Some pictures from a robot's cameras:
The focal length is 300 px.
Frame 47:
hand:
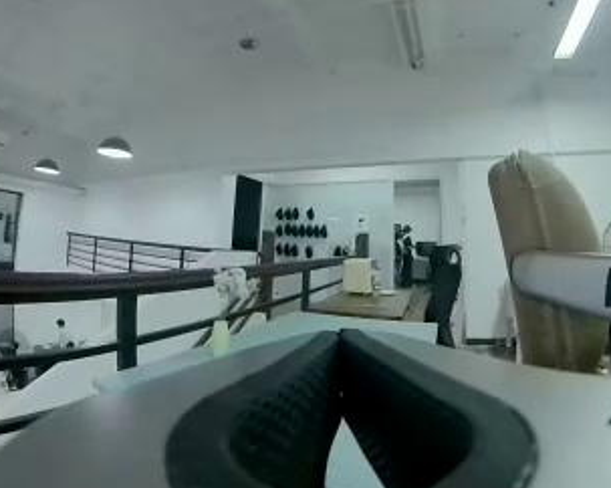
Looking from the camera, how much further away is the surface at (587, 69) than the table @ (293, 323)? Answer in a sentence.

With the table @ (293, 323) set to zero depth, the surface at (587, 69) sits at 0.78 m.

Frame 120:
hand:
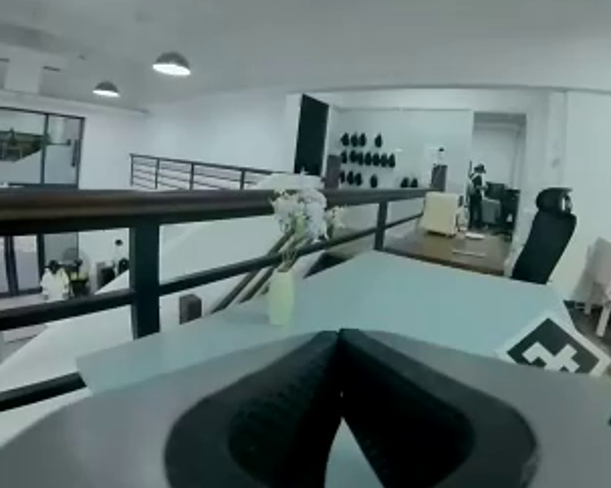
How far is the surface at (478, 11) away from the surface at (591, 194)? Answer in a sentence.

A string stretched from the surface at (478, 11) to the surface at (591, 194) would measure 2.31 m.

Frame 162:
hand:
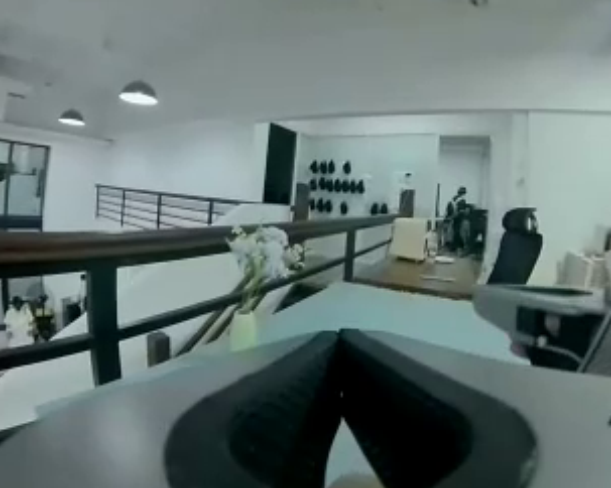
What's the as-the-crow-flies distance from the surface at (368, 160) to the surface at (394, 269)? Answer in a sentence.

In the real scene, the surface at (368, 160) and the surface at (394, 269) are separated by 3.97 m, point to point.

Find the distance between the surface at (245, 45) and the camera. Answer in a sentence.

The camera sees the surface at (245, 45) at a depth of 3.94 m.

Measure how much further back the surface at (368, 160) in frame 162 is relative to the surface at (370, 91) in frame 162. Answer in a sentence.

Along the viewing axis, the surface at (368, 160) in frame 162 lies beyond the surface at (370, 91) in frame 162 by 2.27 m.

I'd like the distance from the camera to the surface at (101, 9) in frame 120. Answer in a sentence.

The depth of the surface at (101, 9) in frame 120 is 3.71 m.

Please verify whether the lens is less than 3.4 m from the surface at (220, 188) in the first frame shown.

no

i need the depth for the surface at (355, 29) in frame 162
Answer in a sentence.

The range from the camera to the surface at (355, 29) in frame 162 is 3.14 m.

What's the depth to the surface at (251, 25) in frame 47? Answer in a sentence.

The distance between the lens and the surface at (251, 25) in frame 47 is 2.92 m.

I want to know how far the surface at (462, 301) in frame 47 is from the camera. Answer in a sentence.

The estimated depth of the surface at (462, 301) in frame 47 from the camera is 3.54 m.

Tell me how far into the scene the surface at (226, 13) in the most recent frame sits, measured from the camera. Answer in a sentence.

The depth at the surface at (226, 13) in the most recent frame is 3.46 m.

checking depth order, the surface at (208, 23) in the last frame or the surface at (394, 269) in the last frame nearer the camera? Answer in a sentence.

Of the surface at (208, 23) in the last frame and the surface at (394, 269) in the last frame, the lower depth value goes to the surface at (394, 269) in the last frame.

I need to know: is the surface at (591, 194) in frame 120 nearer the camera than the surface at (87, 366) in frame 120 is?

no

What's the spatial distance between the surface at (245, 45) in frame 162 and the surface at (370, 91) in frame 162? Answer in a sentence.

The direct distance between the surface at (245, 45) in frame 162 and the surface at (370, 91) in frame 162 works out to 2.21 m.

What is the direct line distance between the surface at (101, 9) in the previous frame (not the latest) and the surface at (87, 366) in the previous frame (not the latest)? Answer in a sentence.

From the surface at (101, 9) in the previous frame (not the latest) to the surface at (87, 366) in the previous frame (not the latest) it is 6.07 m.

